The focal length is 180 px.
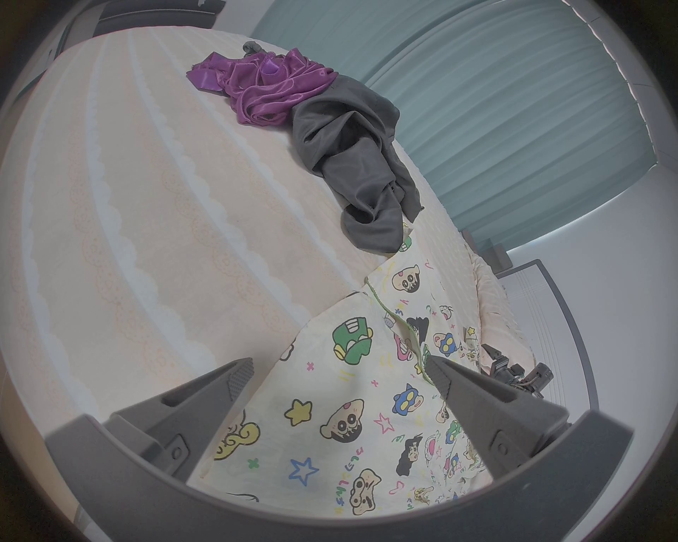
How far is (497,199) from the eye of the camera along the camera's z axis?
106.5 cm

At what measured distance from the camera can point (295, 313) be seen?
0.145m

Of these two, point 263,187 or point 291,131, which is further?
point 291,131

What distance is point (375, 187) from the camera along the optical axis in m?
0.231

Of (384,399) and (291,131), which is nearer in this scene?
(384,399)

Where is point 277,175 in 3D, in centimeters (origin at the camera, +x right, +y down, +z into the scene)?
(-7.0, -11.0, 19.0)

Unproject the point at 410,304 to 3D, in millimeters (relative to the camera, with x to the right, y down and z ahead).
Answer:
(97, 45, 237)

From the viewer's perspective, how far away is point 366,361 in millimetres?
169

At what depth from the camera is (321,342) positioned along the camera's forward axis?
14.6cm

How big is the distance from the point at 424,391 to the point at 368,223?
9.52 inches

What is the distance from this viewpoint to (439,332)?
28.1 centimetres

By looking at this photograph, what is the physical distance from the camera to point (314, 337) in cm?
14.2

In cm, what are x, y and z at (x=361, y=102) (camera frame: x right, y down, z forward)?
(3.0, -22.6, 19.1)

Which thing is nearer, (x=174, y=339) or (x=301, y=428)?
(x=174, y=339)

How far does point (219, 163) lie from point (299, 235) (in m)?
0.111

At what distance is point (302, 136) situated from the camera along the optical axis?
18.9cm

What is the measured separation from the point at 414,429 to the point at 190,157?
15.29 inches

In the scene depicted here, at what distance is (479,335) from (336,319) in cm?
61.8

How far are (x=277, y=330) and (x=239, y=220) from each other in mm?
97

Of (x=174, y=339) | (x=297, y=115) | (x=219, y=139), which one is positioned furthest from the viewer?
(x=297, y=115)

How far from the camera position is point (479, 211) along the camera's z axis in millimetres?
1191

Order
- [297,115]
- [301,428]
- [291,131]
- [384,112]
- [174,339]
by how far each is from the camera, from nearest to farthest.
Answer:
1. [174,339]
2. [301,428]
3. [297,115]
4. [291,131]
5. [384,112]

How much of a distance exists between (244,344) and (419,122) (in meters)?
1.557
